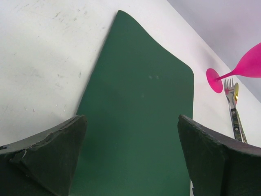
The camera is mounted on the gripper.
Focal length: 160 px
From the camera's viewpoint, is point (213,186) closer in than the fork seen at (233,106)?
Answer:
Yes.
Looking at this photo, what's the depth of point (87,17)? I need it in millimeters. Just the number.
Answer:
260
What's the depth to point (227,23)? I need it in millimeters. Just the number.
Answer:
446
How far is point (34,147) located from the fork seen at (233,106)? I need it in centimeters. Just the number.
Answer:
49.4
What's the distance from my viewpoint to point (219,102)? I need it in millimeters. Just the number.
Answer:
421
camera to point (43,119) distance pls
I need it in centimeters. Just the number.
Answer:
18.0
